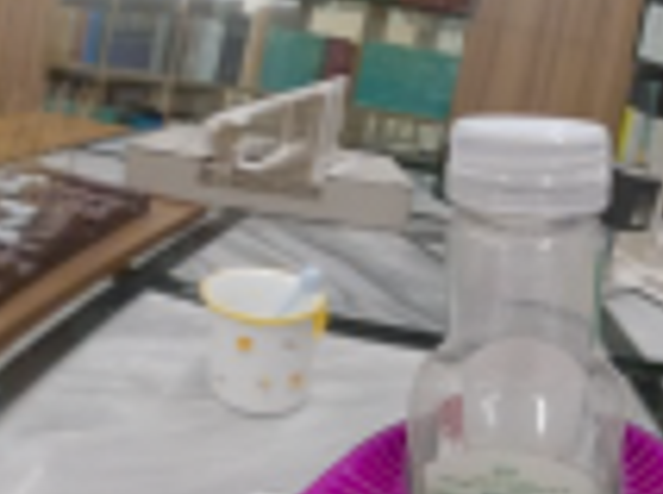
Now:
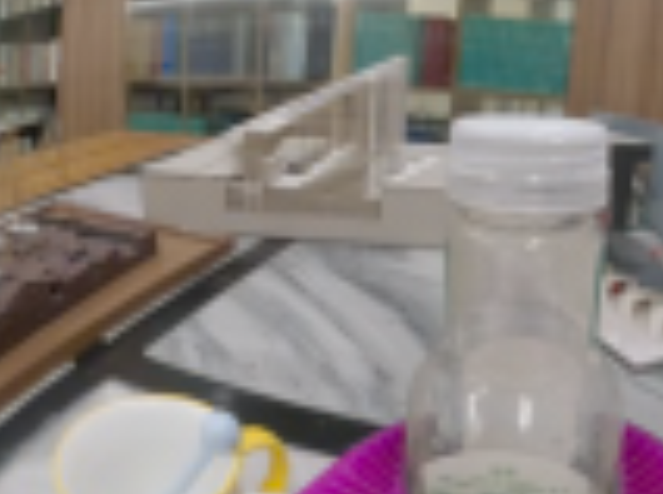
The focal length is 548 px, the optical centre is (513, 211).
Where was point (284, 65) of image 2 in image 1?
[197, 67]
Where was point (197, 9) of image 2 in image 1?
[123, 2]
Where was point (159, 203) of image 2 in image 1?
[141, 173]
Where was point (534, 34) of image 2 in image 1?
[426, 62]
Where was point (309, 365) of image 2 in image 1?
hidden
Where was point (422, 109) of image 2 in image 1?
hidden
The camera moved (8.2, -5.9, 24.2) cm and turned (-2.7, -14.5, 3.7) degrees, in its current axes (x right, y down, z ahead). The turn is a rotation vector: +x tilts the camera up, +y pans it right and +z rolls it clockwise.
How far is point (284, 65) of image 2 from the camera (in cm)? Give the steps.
Same point in image 1: (197, 67)
Lens distortion: too large to triangulate
Depth by eye ≈ 220.2 cm
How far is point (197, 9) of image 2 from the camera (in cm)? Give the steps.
Same point in image 1: (123, 2)
Lens distortion: too large to triangulate
Depth by eye ≈ 216.3 cm
